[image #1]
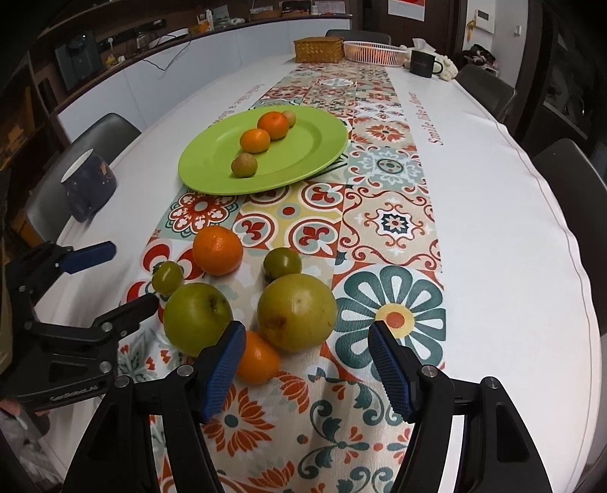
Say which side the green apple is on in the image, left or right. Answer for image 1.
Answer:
Left.
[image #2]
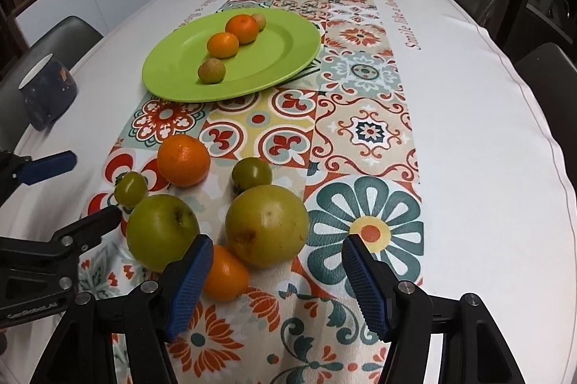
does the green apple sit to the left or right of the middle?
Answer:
Left.
